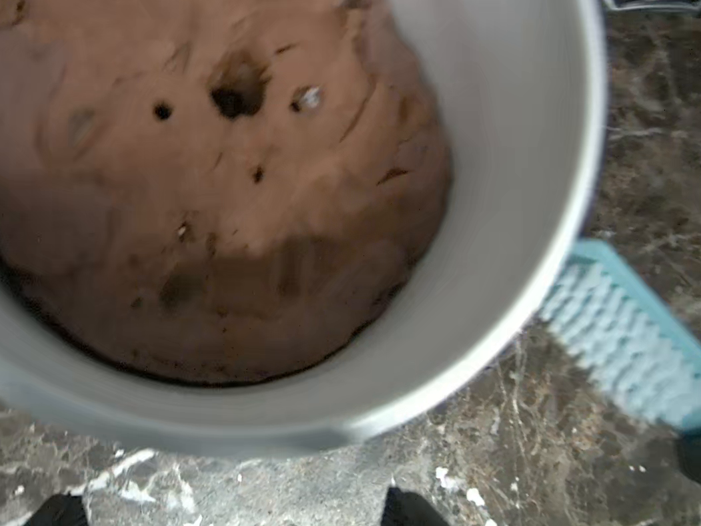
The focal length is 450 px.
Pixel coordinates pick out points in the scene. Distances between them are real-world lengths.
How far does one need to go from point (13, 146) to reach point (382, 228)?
0.119 meters

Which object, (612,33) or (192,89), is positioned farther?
(612,33)

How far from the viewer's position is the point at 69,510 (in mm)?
79

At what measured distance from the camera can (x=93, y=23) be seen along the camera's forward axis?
0.393ft

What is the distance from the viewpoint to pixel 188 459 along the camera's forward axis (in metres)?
0.243

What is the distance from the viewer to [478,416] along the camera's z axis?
1.058ft

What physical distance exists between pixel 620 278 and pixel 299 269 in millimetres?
115

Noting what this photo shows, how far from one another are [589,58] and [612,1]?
33.9cm

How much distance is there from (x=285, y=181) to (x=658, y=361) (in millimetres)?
147

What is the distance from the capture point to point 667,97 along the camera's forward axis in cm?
42.8

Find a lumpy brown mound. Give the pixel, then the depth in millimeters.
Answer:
(193, 146), 132 millimeters

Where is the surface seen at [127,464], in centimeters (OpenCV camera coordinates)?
(-12.4, 10.6, 22.8)

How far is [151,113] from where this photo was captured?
0.417 ft

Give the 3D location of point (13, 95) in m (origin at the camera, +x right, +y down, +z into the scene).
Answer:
(-0.097, -0.046, 0.111)

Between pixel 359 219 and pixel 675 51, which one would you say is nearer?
pixel 359 219

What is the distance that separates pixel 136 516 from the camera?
227 millimetres

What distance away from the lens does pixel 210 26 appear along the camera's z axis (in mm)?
135

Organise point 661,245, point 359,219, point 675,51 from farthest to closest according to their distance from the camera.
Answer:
point 675,51
point 661,245
point 359,219
